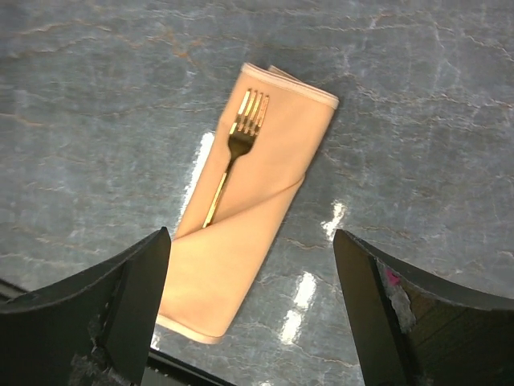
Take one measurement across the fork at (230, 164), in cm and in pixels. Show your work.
Real size ≈ 13.1 cm
Edge pixels: (205, 227), (260, 92)
Apparent size = √((260 − 205)² + (227 − 92)²) = 146 px
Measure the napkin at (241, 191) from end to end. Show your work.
Real size ≈ 25.2 cm
Edge pixels: (178, 332), (293, 78)
Apparent size = √((293 − 178)² + (332 − 78)²) = 279 px
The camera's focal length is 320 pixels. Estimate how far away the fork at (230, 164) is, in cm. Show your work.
Distance = focal length × real size / apparent size = 320 × 13.1 / 146 = 28.7 cm
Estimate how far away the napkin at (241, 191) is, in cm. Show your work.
Distance = focal length × real size / apparent size = 320 × 25.2 / 279 = 28.9 cm
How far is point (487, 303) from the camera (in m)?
0.065
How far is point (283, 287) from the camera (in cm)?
30.7
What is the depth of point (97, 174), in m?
0.323
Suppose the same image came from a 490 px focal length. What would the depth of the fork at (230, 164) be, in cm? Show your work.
Distance = focal length × real size / apparent size = 490 × 13.1 / 146 = 44.0 cm
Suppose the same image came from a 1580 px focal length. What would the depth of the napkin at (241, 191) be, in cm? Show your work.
Distance = focal length × real size / apparent size = 1580 × 25.2 / 279 = 142.7 cm
